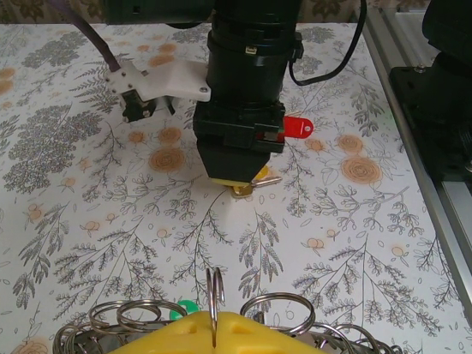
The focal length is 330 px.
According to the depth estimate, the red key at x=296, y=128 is 14.6 inches from the camera.
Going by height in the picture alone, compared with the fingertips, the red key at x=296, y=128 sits higher.
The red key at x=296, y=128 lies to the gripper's right.
